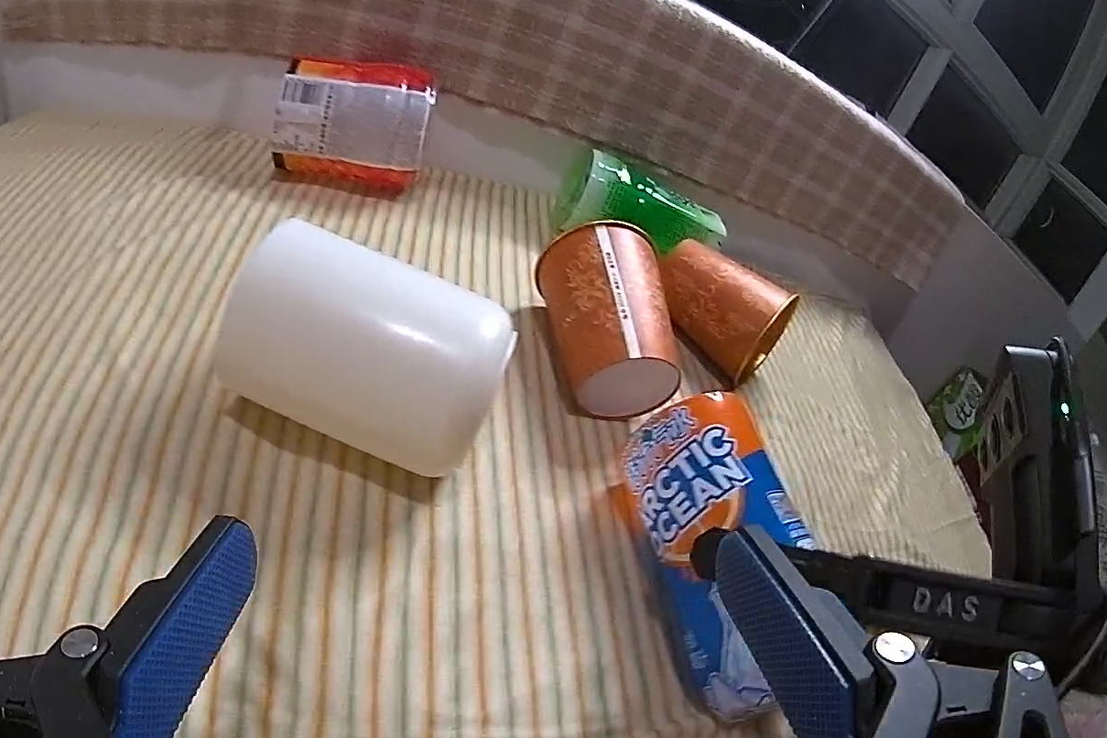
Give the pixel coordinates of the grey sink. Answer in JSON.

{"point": null}

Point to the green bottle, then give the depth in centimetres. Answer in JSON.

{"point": [634, 200], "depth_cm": 37.7}

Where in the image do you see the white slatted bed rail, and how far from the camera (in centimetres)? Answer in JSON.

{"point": null, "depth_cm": null}

